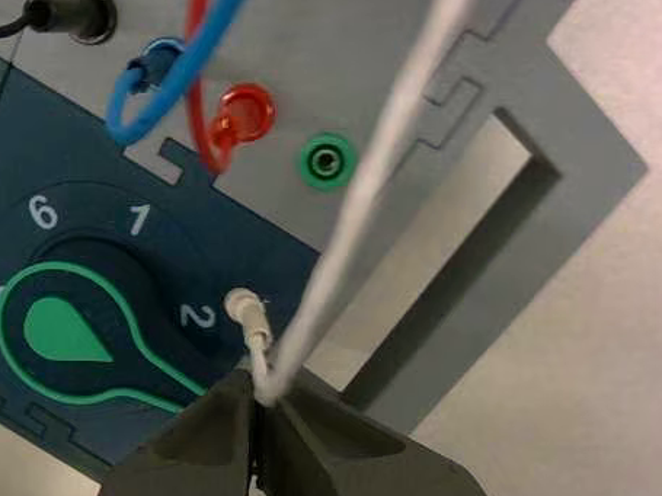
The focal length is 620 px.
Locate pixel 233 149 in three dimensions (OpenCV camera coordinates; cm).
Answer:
(-2.5, -2.5, 15.6)

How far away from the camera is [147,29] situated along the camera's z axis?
14.8 centimetres

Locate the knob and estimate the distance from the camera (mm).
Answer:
(64, 338), 151 mm

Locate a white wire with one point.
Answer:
(374, 163)

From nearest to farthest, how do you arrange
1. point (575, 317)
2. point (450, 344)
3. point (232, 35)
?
point (232, 35)
point (450, 344)
point (575, 317)

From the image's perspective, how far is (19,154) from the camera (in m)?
0.159

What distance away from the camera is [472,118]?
15.2 cm

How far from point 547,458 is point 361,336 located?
0.319 feet

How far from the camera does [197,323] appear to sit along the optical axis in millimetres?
172

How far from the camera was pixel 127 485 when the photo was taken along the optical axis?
0.074m

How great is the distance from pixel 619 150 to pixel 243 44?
89 millimetres

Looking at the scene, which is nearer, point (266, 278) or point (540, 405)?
point (266, 278)

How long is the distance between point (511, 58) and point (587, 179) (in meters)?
0.033

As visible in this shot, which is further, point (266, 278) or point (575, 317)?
point (575, 317)

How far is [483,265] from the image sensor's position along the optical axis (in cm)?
16.5

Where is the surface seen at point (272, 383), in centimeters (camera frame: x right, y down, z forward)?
(-1.2, 2.6, 11.9)

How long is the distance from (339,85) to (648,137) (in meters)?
0.137

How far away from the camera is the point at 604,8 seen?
0.737 ft

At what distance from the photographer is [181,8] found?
0.147 meters
